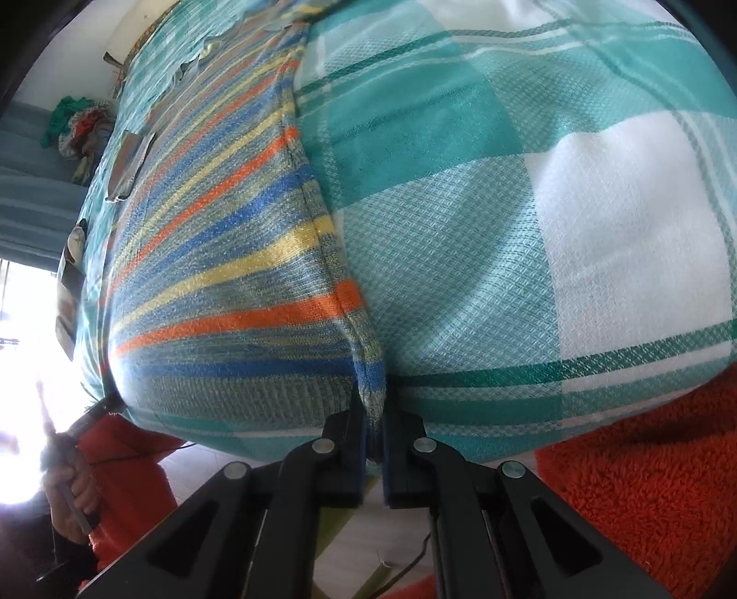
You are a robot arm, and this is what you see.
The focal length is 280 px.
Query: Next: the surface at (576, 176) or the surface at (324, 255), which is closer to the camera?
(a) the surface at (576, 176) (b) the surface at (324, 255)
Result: (a) the surface at (576, 176)
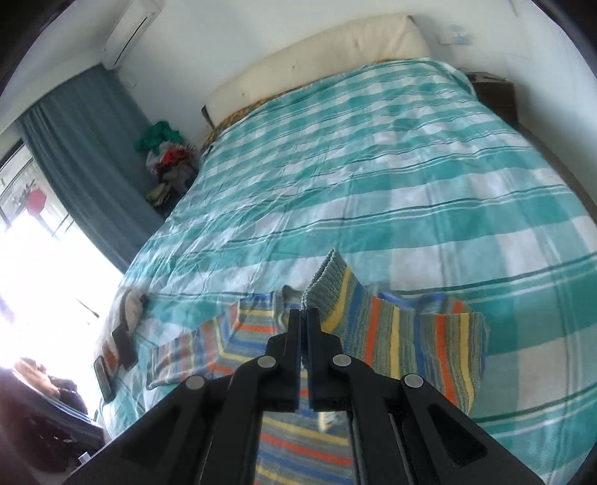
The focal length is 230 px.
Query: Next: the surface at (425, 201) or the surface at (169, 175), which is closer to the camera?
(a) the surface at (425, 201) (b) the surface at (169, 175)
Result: (a) the surface at (425, 201)
